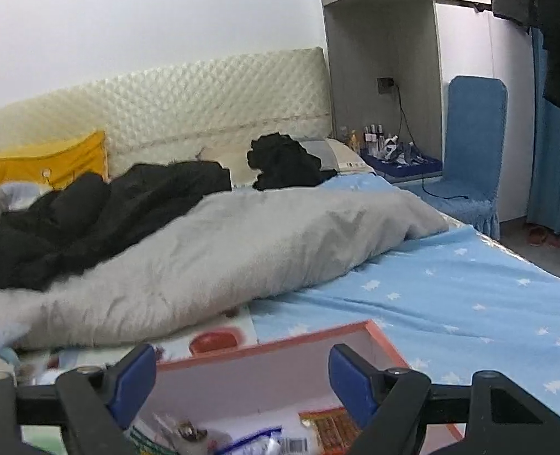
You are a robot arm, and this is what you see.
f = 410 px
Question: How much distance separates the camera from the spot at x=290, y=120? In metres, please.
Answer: Roughly 2.05 m from the viewpoint.

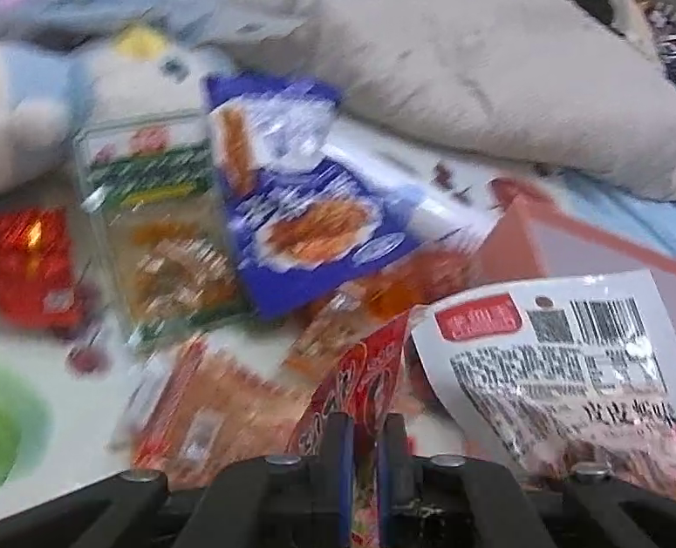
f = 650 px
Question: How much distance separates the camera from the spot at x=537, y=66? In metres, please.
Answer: Roughly 0.75 m from the viewpoint.

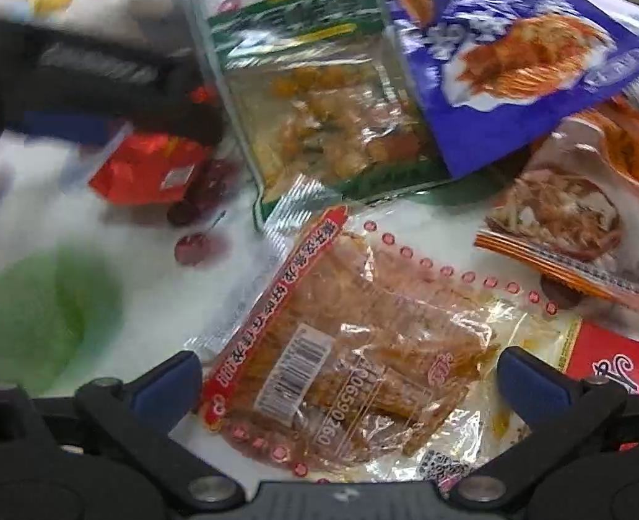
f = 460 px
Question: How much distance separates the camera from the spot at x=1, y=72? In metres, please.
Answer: Roughly 0.10 m from the viewpoint.

